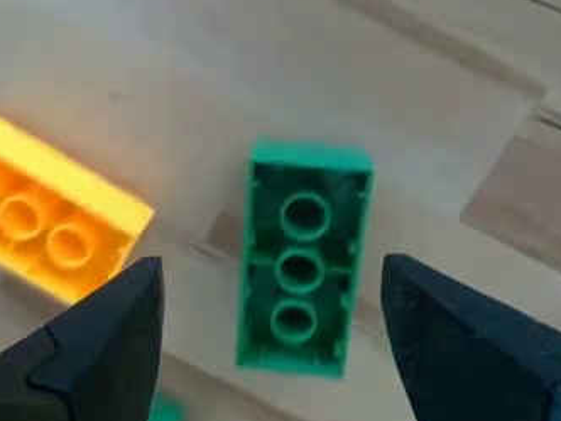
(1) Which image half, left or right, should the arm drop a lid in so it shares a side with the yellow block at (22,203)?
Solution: left
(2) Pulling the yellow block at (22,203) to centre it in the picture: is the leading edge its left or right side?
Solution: right
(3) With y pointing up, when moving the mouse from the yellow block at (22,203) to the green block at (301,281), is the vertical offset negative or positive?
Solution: negative
